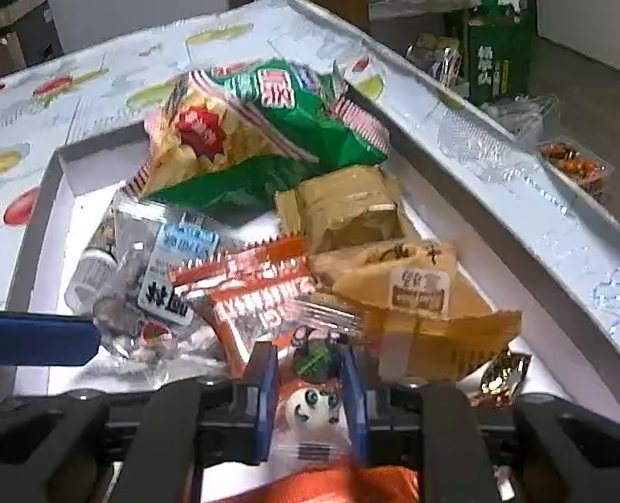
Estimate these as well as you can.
[INFO] pixel of the box: (37, 236)
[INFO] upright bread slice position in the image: not found
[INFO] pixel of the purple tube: not visible
